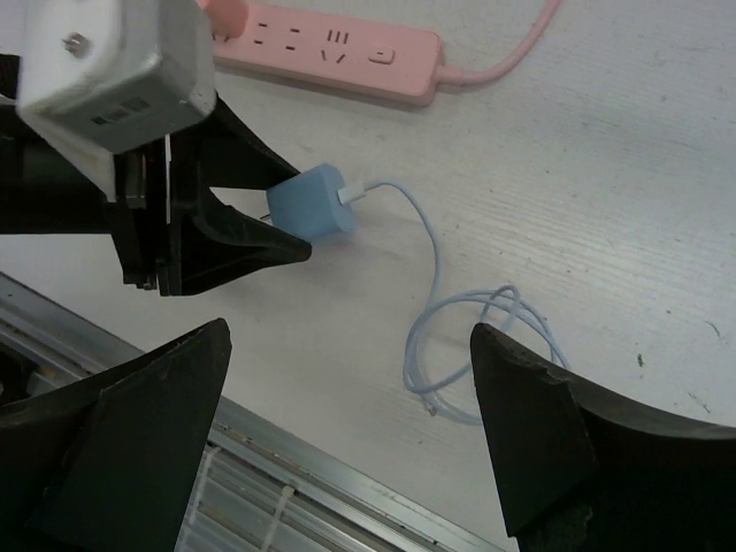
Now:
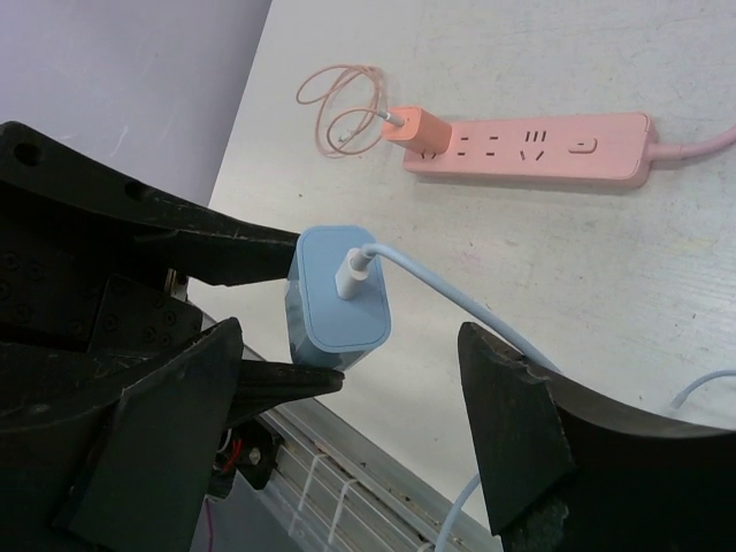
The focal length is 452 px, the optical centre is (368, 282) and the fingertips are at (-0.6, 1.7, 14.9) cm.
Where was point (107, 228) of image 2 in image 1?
out of view
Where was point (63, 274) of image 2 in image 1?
out of view
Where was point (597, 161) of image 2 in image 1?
[393, 74]
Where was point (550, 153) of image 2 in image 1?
[350, 58]
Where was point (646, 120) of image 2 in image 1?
[438, 40]
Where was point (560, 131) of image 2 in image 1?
[361, 36]
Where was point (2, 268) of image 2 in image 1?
out of view
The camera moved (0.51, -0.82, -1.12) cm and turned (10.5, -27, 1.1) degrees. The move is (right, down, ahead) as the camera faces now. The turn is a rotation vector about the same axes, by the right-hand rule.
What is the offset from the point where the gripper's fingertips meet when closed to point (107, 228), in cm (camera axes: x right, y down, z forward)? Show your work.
Match in image 1: out of view, so can't triangulate
Depth: about 16.2 cm
Right of the camera: about -9.5 cm
Down from the camera: about -2.0 cm
Offset = (right, down, depth) - fingertips = (-9.5, -2.0, 16.2) - (-0.6, 1.7, 14.9) = (-8.9, -3.7, 1.3) cm
Between the fingers? no
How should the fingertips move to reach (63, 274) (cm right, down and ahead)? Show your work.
Match in image 1: out of view, so can't triangulate
Depth: about 15.8 cm
Right of the camera = (x - centre x) * depth / focal length = (63 - 368) * 15.8 / 452 = -10.7 cm
Down from the camera = (y - centre y) * depth / focal length = (274 - 282) * 15.8 / 452 = -0.3 cm
Offset = (right, down, depth) - fingertips = (-10.7, -0.3, 15.8) - (-0.6, 1.7, 14.9) = (-10.1, -2.0, 0.9) cm
Between the fingers? no
